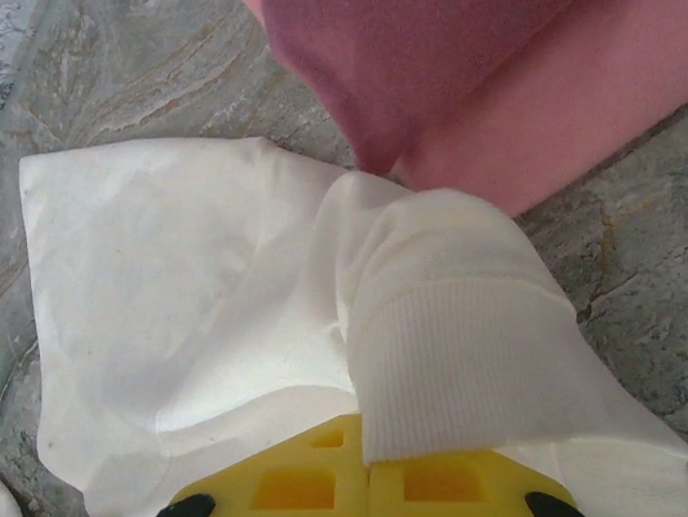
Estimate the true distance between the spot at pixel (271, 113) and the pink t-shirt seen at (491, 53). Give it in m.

roughly 0.101 metres

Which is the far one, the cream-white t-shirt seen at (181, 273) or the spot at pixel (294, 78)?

the cream-white t-shirt seen at (181, 273)

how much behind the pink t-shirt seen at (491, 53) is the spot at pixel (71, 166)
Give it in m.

roughly 0.171 metres

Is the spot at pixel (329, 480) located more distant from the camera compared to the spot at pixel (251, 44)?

no

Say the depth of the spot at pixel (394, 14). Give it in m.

roughly 0.100 metres

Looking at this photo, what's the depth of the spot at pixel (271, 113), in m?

roughly 0.180 metres

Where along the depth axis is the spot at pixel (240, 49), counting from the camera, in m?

roughly 0.185 metres

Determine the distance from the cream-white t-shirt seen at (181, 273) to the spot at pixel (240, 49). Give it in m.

roughly 0.095 metres

